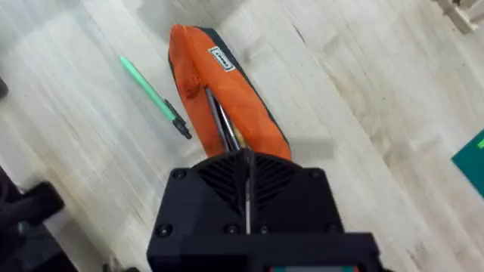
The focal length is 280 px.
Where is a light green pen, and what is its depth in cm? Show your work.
Location: (162, 103)
Edge pixels: (121, 55), (191, 137)
Size in pixels = sqrt((191 - 121)^2 + (137 - 55)^2) = 108 px
Physical size: about 14.7 cm
Depth = focal length * physical size / size in pixels = 280 * 14.7 / 108 = 38.1 cm
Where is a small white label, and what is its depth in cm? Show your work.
Location: (217, 53)
Edge pixels: (212, 48), (231, 70)
Size in pixels = sqrt((231 - 212)^2 + (70 - 48)^2) = 29 px
Physical size: about 3.7 cm
Depth = focal length * physical size / size in pixels = 280 * 3.7 / 29 = 35.7 cm
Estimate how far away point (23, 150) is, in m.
0.377
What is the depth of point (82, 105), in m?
0.381
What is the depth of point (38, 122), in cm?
37.8
